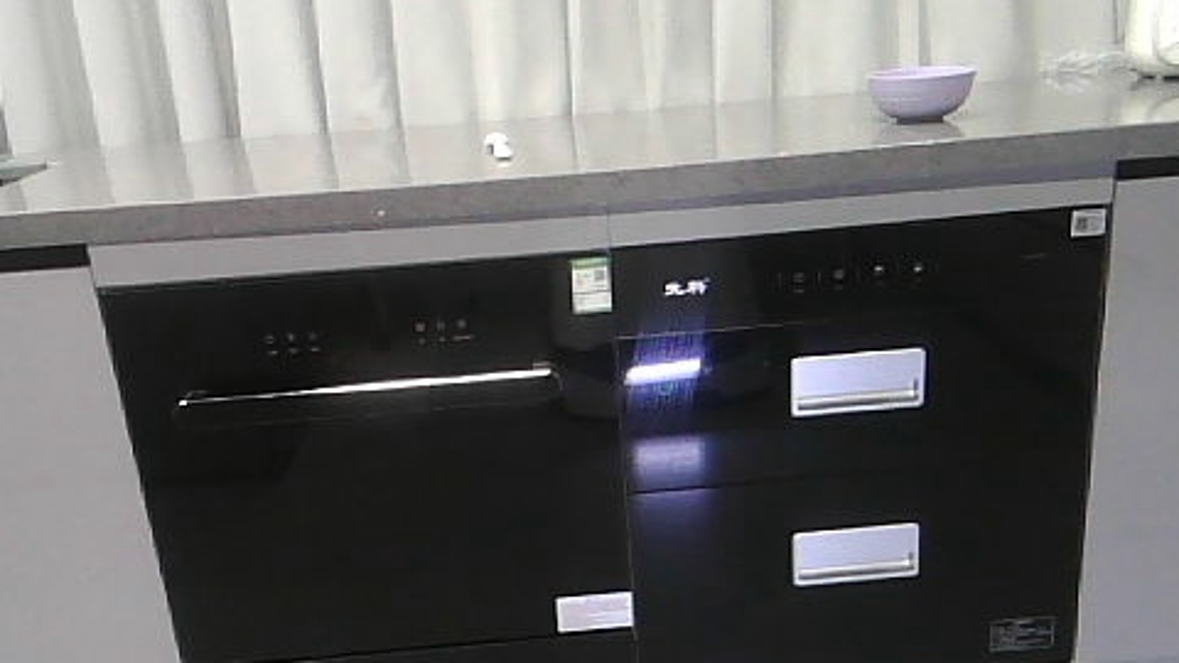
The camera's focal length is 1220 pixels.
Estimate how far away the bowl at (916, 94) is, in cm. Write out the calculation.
True size ~ 11.0 cm
Edge pixels: (873, 94), (966, 94)
Apparent size = 966 - 873 = 93 px
Distance from the camera = focal length * true size / apparent size = 1220 * 11.0 / 93 = 144.3 cm
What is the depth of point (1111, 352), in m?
1.477
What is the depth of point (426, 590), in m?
1.548
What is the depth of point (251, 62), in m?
1.895
